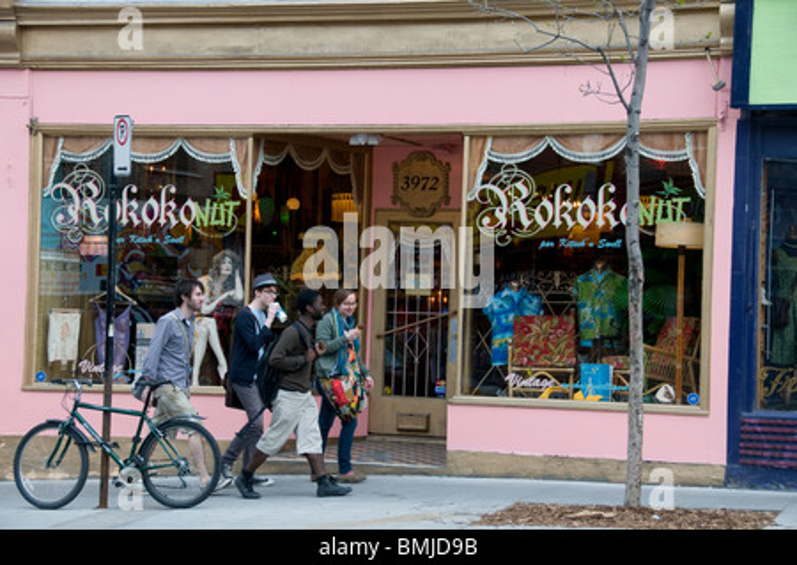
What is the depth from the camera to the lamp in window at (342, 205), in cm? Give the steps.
Opposite edges: (341, 192), (341, 222)
True span across the line of sight ≈ 33.0 cm
Span in pixels = 222 - 192 = 30 px
Focal length ≈ 1250 px
Distance from the camera = focal length * true span / span in pixels = 1250 * 33.0 / 30 = 1375.0 cm
